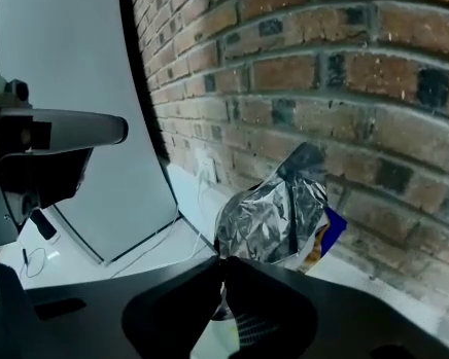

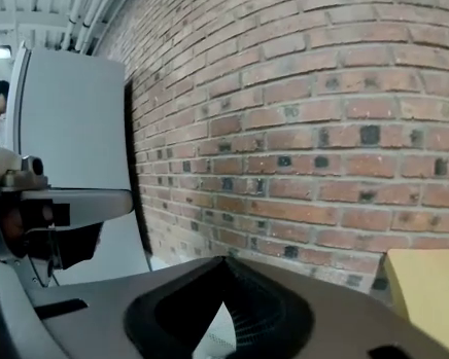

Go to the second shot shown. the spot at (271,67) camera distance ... 0.33 metres
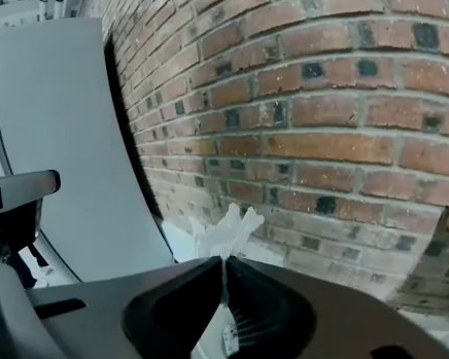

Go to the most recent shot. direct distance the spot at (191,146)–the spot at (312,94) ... 0.34 metres
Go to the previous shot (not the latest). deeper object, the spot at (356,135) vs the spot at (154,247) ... the spot at (154,247)
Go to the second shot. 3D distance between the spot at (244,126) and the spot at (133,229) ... 0.79 metres
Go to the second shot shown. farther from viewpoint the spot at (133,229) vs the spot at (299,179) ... the spot at (133,229)
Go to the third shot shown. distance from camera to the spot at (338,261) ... 0.29 metres
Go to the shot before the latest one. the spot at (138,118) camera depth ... 0.72 metres
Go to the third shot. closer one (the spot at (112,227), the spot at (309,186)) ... the spot at (309,186)
